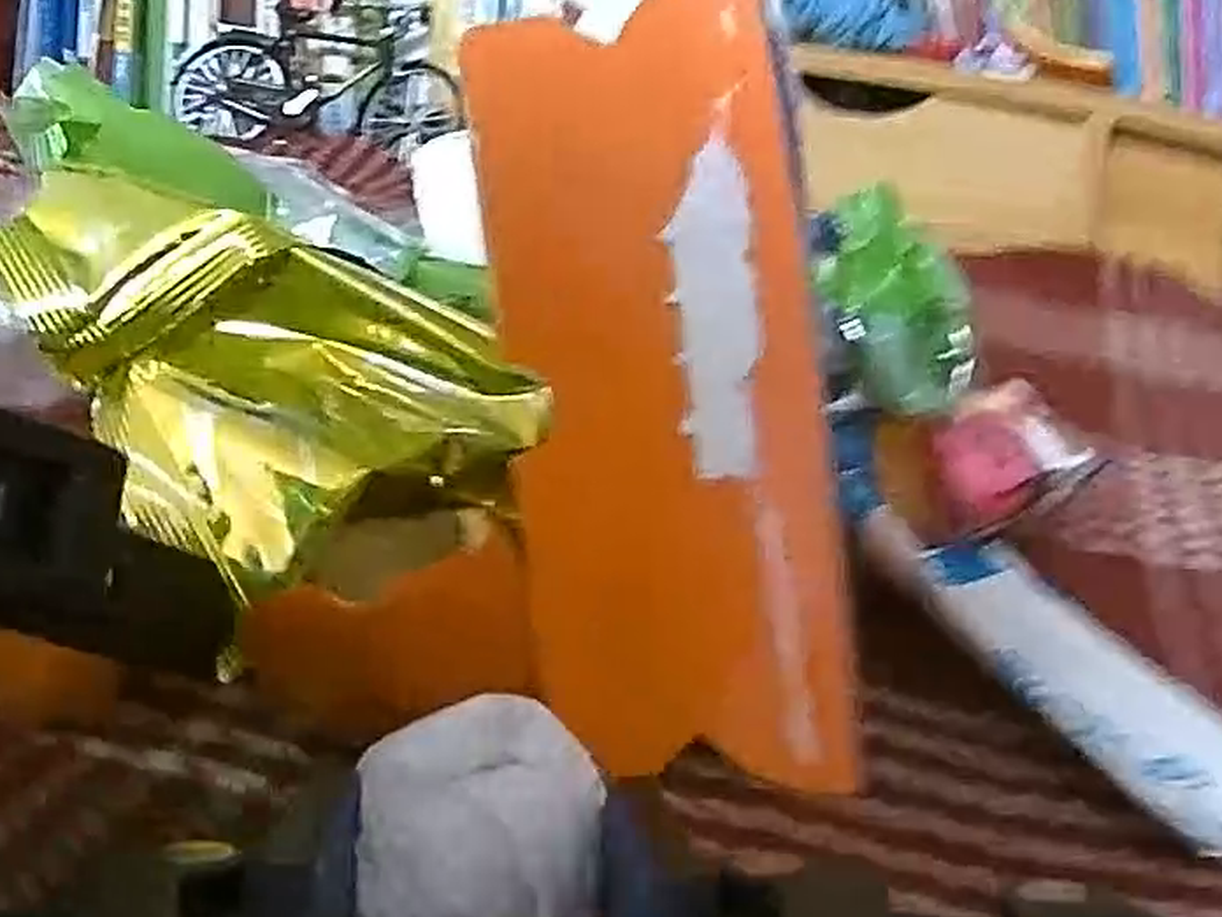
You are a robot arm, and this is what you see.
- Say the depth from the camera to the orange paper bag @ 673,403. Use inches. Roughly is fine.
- 8 in
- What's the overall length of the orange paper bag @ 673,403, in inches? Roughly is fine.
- 5 in
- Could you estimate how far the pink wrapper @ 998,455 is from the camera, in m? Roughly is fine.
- 0.27 m
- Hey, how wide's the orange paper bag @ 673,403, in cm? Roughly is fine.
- 4 cm
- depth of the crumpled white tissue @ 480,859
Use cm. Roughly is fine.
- 12 cm
